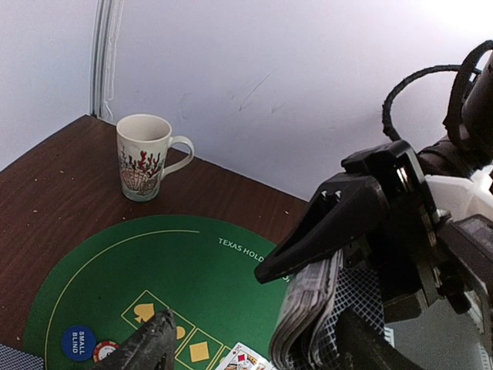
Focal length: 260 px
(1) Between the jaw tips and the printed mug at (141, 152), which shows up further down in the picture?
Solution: the jaw tips
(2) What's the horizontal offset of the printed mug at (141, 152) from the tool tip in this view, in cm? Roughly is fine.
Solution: left by 18 centimetres
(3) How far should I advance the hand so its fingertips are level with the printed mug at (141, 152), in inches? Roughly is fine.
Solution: around 12 inches
